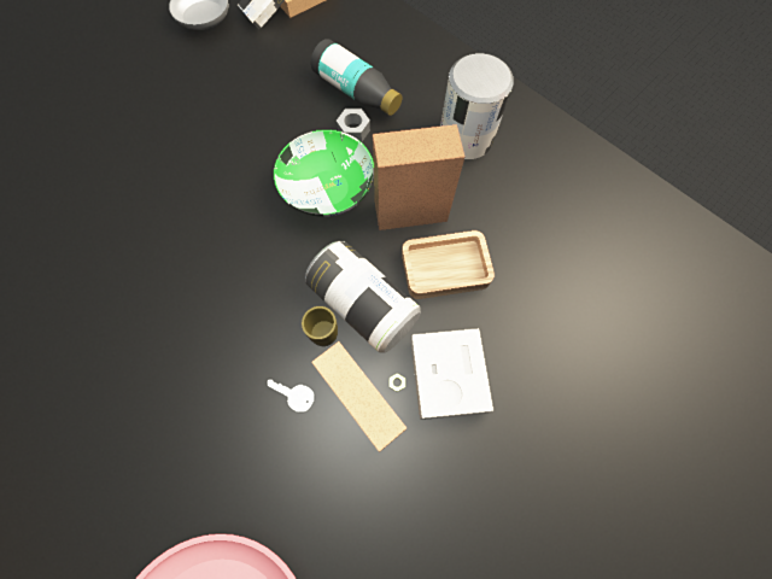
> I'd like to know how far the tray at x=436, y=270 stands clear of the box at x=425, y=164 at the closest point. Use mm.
28 mm
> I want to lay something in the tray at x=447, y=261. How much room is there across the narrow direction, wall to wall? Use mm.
56 mm
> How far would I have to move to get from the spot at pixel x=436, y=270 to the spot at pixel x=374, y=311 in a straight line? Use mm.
116 mm
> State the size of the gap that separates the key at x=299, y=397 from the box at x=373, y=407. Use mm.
18 mm
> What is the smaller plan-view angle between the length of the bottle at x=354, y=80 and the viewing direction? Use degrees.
51 degrees
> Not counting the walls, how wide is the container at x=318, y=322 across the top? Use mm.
32 mm
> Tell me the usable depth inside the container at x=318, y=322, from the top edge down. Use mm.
42 mm
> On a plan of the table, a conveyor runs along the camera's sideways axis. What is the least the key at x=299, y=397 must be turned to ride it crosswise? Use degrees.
64 degrees
